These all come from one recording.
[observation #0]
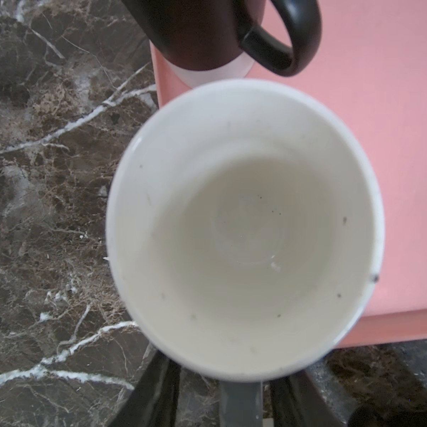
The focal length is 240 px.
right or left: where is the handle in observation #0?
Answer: right
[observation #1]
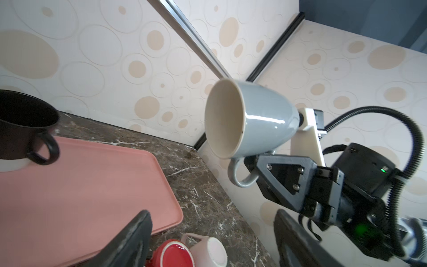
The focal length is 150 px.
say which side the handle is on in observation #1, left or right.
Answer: left
